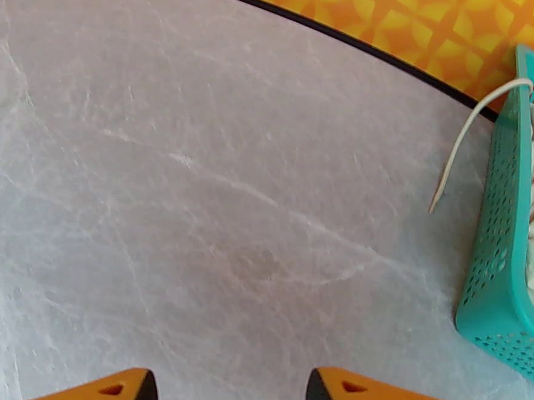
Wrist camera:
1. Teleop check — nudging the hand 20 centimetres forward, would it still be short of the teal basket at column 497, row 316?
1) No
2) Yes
1
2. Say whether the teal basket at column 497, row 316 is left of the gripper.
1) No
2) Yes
1
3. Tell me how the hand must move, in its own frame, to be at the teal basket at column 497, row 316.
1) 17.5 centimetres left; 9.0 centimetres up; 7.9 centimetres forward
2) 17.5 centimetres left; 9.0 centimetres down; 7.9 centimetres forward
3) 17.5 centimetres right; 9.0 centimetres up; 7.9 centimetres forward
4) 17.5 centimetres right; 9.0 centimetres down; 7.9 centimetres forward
4
